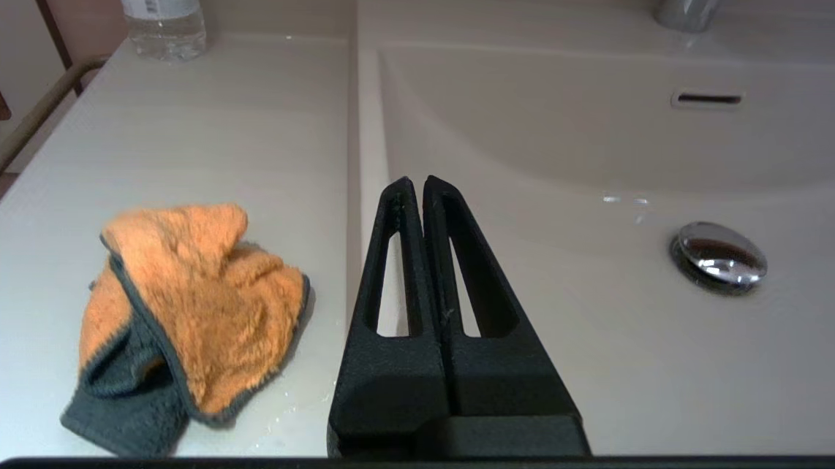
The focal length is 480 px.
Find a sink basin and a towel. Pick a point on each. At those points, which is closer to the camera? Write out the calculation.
Sink basin: pixel (565, 164), depth ≈ 40.0 cm
Towel: pixel (189, 310), depth ≈ 18.6 cm
Compare the depths: 18.6 < 40.0
Answer: towel
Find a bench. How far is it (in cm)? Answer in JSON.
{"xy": [200, 128], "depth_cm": 37.4}
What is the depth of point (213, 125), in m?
0.38
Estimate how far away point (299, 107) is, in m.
0.40
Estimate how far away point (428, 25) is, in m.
0.38
